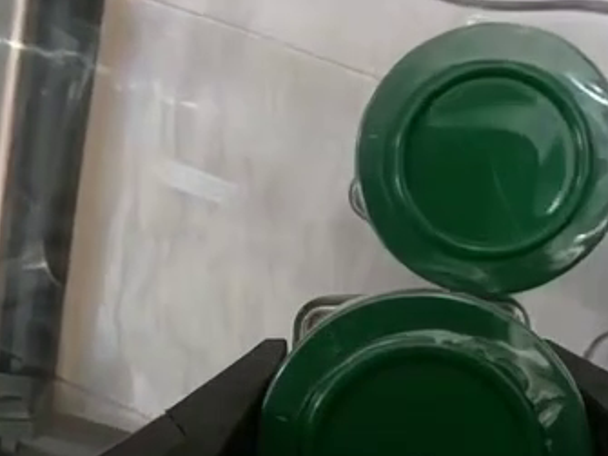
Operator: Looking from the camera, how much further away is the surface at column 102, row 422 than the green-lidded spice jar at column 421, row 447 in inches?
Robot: 7.3
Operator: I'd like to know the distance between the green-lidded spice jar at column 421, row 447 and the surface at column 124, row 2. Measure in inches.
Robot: 8.9
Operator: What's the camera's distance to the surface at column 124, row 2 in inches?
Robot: 9.7
